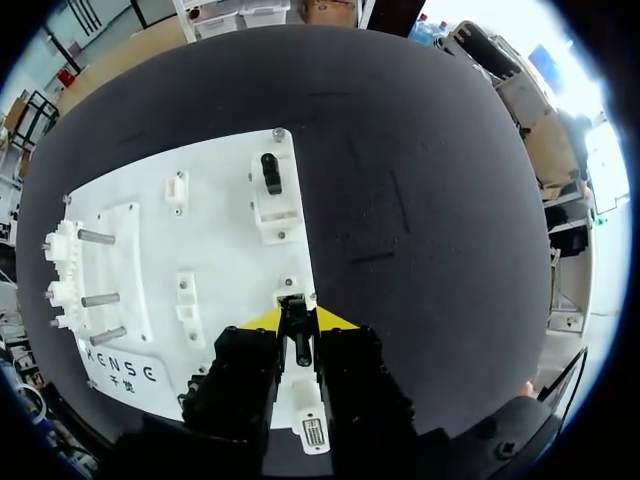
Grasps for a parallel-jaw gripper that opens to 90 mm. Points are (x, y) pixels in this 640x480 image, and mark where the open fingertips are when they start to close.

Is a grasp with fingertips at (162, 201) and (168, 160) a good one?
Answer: No

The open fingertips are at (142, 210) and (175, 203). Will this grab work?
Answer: No

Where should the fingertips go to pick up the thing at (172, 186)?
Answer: [[161, 193], [197, 186]]

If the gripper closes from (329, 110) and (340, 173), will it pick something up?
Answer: No

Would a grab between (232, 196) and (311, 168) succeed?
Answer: Yes

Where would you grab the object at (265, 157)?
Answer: [[237, 162], [319, 206]]

